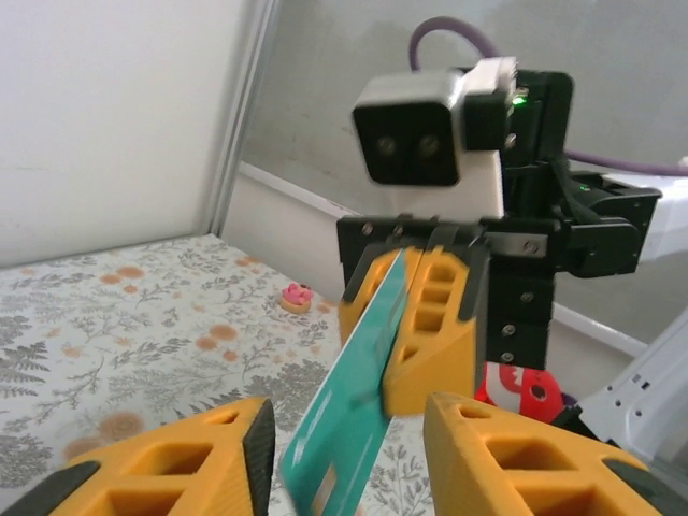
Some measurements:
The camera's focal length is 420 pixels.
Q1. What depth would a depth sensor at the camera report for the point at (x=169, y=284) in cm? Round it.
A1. ~70 cm

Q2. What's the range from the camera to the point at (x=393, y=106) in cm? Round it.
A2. ~16 cm

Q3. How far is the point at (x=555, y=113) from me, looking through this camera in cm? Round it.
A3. ~24 cm

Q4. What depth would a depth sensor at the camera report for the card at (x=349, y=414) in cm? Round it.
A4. ~11 cm

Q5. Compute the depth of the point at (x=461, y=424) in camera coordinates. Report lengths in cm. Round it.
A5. ~7 cm

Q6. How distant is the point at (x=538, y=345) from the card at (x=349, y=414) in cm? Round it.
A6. ~12 cm

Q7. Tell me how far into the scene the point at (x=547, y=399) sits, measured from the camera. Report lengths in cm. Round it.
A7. ~60 cm

